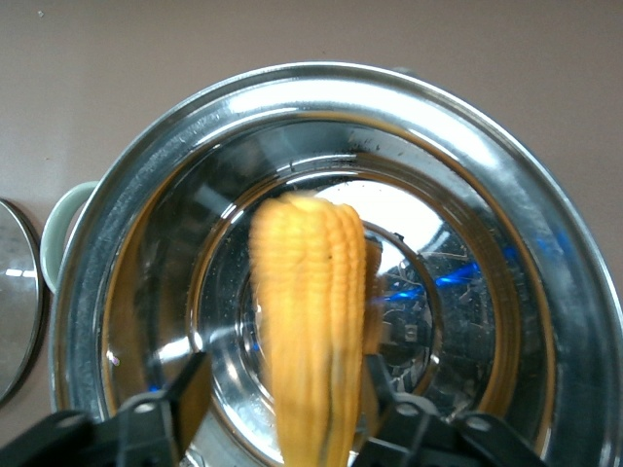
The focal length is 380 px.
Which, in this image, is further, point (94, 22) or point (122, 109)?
point (94, 22)

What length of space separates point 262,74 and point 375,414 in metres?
0.144

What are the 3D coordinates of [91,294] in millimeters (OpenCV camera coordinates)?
(-109, 29, 183)

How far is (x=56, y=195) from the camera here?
381mm

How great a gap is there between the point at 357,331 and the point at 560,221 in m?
0.098

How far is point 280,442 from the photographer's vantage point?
7.06 inches

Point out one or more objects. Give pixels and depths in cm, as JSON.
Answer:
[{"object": "pot", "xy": [321, 126], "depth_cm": 18.0}]

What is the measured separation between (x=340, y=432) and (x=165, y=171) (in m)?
0.148

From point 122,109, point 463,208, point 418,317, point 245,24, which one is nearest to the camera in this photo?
point 463,208

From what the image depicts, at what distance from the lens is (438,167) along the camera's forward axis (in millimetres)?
168

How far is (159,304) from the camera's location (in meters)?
0.212

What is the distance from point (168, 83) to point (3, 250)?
0.235 meters

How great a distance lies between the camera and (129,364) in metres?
0.198

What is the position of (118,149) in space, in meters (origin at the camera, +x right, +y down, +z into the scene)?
(-0.191, -0.084, 0.365)

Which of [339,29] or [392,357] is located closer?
[392,357]

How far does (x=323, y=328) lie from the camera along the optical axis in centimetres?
17.5

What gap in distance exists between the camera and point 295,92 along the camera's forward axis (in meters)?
0.165

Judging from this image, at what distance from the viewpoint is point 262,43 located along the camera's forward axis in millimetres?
330
